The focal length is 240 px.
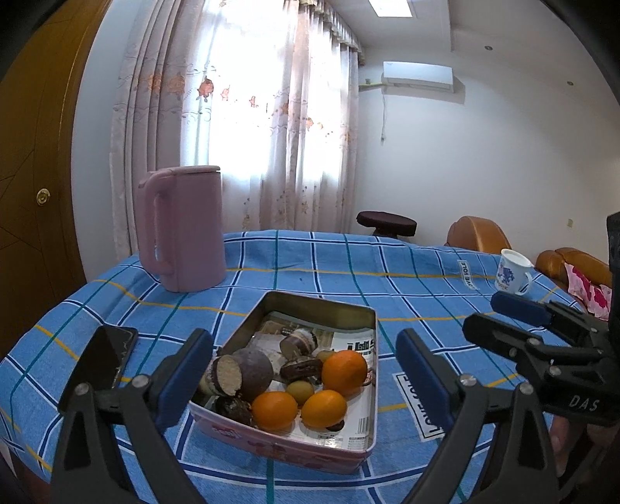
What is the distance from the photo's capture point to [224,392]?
0.506 ft

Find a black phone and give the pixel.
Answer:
(104, 357)

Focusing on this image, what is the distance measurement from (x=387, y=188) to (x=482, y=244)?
150.8cm

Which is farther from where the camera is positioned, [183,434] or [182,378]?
[183,434]

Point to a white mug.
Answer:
(513,271)

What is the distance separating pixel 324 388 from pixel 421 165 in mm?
2661

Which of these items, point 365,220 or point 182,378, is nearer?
point 182,378

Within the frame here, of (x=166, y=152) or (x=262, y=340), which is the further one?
(x=166, y=152)

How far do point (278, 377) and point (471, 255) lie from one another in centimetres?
58.2

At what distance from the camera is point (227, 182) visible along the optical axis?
1.185m

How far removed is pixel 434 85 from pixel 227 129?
2.259 metres

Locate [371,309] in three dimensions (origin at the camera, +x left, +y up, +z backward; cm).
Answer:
(-8.7, -5.7, -29.3)

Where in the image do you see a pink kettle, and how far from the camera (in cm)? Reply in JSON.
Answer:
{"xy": [182, 228], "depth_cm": 34.8}

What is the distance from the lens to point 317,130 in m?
1.748

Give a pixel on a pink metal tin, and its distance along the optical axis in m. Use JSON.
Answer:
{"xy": [286, 449], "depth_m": 0.133}

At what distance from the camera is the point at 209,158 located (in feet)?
3.259

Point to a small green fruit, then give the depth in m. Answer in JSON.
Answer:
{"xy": [299, 392], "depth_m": 0.199}

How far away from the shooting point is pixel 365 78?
2.086 m

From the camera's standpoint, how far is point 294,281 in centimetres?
45.4

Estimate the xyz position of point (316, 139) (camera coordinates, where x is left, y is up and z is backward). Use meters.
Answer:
(-0.108, 1.046, -1.780)

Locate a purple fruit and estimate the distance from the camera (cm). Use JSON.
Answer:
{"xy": [254, 371], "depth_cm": 19.0}

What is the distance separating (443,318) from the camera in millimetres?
352

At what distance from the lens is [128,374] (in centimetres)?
19.6
